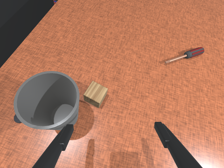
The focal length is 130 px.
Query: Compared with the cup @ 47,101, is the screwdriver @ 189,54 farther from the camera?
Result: Yes.
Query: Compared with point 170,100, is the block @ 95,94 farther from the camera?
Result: No.
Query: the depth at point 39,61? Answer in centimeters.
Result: Approx. 27.2 cm.
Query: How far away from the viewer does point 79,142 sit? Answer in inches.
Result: Approx. 8.6 in.
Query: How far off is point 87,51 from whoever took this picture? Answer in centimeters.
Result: Approx. 30.0 cm.
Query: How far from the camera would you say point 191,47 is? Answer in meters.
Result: Approx. 0.353 m.
